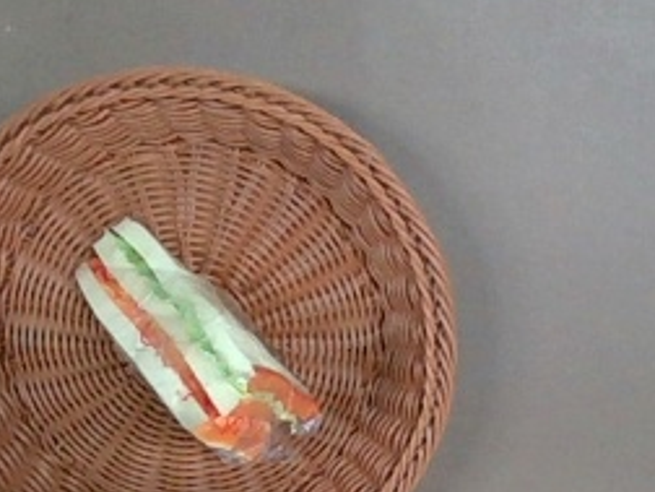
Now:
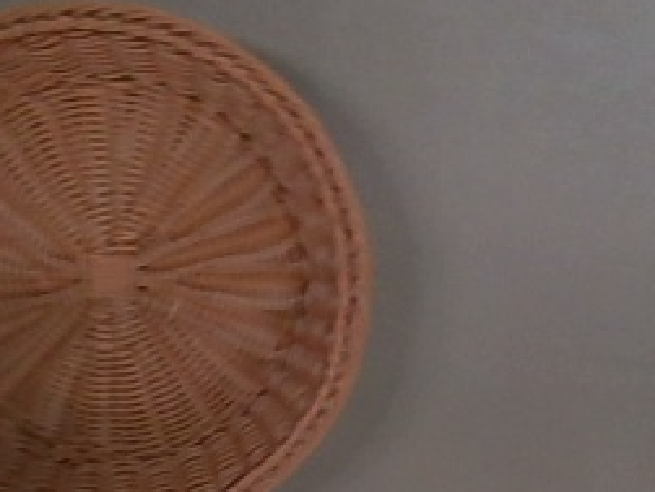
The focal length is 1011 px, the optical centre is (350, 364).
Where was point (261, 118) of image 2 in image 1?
[318, 159]
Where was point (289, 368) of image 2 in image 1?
[379, 402]
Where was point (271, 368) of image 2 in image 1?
[361, 405]
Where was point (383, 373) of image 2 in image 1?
[471, 393]
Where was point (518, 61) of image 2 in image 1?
[562, 62]
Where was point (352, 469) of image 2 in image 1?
out of view
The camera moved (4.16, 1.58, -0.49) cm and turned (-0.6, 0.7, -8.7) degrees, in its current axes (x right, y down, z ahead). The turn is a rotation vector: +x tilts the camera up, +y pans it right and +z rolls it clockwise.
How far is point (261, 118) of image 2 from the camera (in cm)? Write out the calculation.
In image 1: (318, 159)
Lens distortion: small
Corrected for the turn = (318, 159) rotated by (0.6, -0.7, 8.7) degrees = (338, 145)
Disparity in x = 338 - 261 = 77 px
Pixels from centre = 338 - 350 = -12 px
Depth = (focal length * move right - pixels from centre * move ahead) / disparity = (1011 * 4.16 - (-12) * (-0.49)) / 77 = (4205.76 - 5.88) / 77 = 4199.88 / 77 = 54.5 cm
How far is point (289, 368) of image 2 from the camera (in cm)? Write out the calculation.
In image 1: (379, 402)
Lens distortion: small
Corrected for the turn = (379, 402) rotated by (0.6, -0.7, 8.7) degrees = (361, 394)
Disparity in x = 361 - 289 = 72 px
Pixels from centre = 361 - 350 = 11 px
Depth = (focal length * move right - pixels from centre * move ahead) / disparity = (1011 * 4.16 - 11 * (-0.49)) / 72 = (4205.76 - (-5.39)) / 72 = 4211.15 / 72 = 58.5 cm
